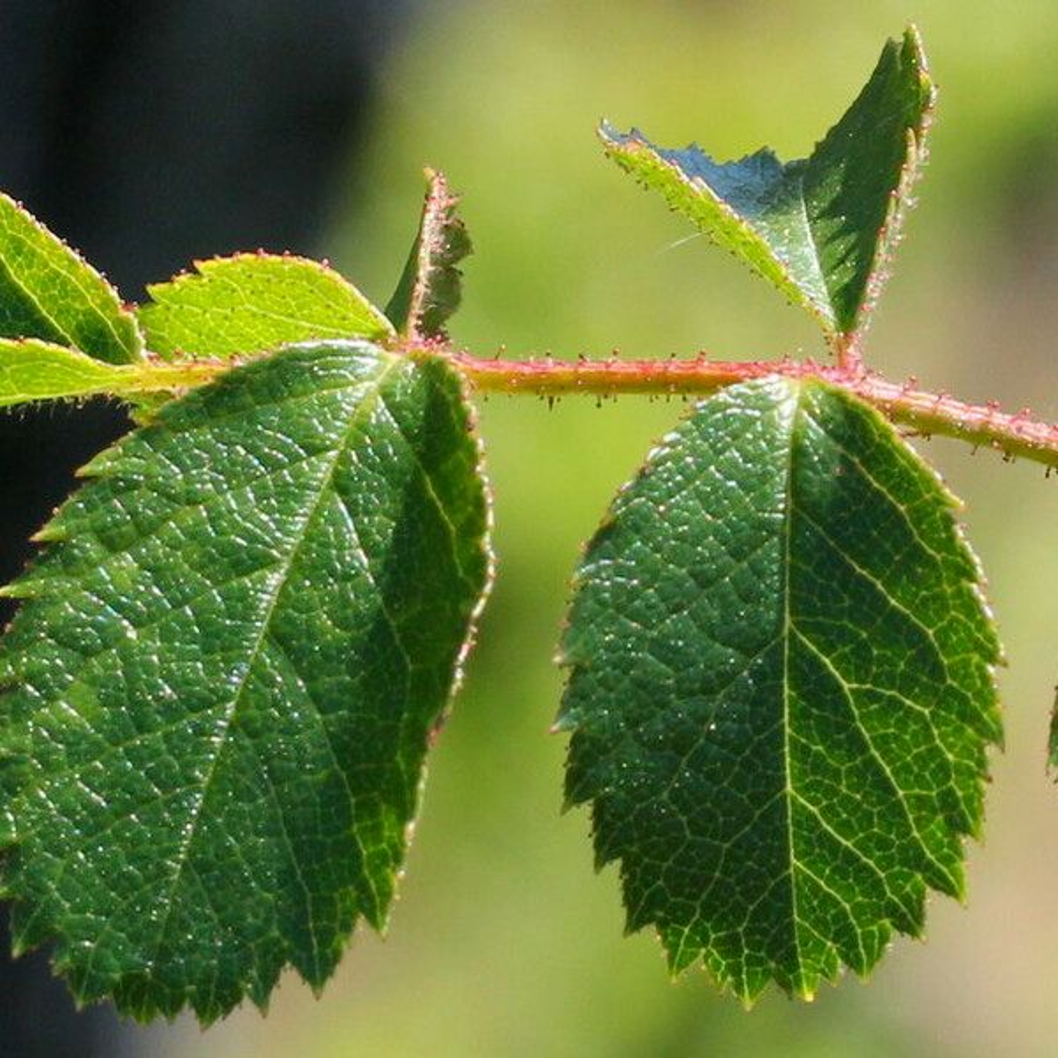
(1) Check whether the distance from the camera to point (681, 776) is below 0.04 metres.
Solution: No.
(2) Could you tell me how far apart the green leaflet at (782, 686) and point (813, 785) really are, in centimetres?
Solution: 0.3
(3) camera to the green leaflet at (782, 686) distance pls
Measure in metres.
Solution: 0.088
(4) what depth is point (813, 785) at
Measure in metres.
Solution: 0.088
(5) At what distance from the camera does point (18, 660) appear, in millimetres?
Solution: 87
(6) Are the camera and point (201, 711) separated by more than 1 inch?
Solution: Yes.
